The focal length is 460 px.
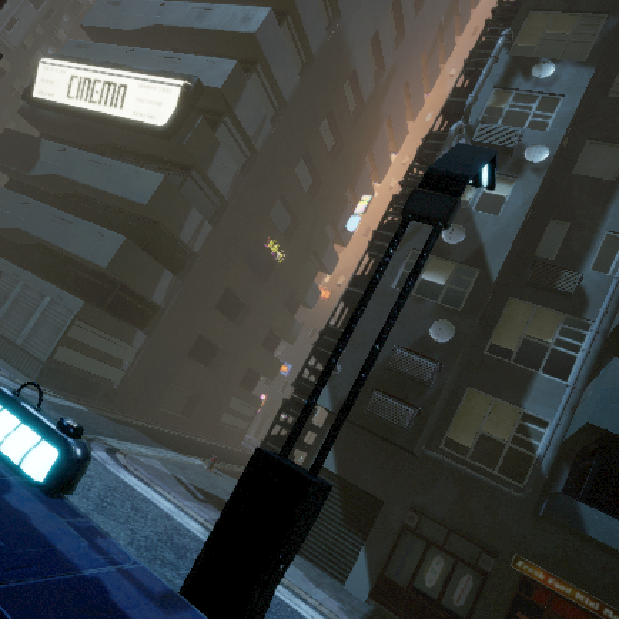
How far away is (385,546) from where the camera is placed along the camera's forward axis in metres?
11.8

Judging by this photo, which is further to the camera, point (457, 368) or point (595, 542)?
point (457, 368)

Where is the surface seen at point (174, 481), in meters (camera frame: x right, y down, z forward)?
(-4.08, 5.24, 13.44)

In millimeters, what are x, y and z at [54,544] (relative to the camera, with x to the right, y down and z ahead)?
(-1594, 1475, 2744)

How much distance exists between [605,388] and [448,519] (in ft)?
17.1

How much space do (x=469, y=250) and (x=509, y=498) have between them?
6680 mm

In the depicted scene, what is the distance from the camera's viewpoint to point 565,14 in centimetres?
1521

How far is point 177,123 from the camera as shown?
19.6 m

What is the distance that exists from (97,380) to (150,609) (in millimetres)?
18624

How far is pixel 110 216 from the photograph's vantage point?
21165mm

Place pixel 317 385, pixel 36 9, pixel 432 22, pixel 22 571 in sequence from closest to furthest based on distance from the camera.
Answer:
pixel 22 571 → pixel 317 385 → pixel 432 22 → pixel 36 9

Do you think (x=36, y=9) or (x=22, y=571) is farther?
(x=36, y=9)

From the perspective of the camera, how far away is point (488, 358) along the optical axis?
511 inches

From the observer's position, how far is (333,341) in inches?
580

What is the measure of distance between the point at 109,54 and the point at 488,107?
62.8 ft

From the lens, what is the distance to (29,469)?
3.41 meters

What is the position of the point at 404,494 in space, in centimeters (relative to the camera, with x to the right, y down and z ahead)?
(261, 511, 1219)

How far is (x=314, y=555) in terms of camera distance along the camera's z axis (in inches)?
486

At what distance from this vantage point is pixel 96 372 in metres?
19.2

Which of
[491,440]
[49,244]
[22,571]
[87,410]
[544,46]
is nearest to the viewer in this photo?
[22,571]

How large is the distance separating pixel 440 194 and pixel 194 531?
31.1 ft

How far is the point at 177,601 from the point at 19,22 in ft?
154

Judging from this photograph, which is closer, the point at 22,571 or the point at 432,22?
the point at 22,571
